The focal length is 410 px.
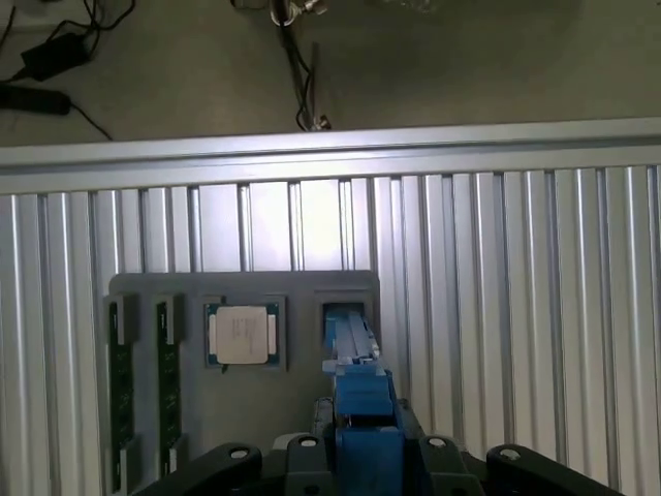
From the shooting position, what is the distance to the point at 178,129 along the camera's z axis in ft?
3.83

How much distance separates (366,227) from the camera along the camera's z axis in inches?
12.38

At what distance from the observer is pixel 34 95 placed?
1156 mm

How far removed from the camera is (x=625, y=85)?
115.9cm

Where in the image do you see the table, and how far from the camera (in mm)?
(495, 311), 312 mm

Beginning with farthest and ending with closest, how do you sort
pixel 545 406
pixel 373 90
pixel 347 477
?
pixel 373 90 > pixel 545 406 > pixel 347 477

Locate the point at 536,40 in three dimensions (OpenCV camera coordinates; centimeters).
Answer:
(59.9, -61.4, 116.5)

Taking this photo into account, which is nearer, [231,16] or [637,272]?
[637,272]

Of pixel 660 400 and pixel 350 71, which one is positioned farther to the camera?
pixel 350 71

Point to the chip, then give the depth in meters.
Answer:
[244, 334], 0.291 meters

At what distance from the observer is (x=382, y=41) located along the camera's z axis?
116.1cm

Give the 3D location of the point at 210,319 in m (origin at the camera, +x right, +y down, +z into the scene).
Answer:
(-0.086, 0.048, 0.294)

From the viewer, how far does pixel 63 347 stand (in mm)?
314

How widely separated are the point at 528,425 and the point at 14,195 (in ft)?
1.44

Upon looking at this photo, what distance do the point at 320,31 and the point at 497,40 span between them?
51.1 cm

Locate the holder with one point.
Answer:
(301,414)

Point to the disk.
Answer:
[355,362]

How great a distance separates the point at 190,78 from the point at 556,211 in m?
1.14

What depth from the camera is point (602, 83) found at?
116.0cm

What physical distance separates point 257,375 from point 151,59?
1180 mm

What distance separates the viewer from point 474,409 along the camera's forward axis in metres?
0.31
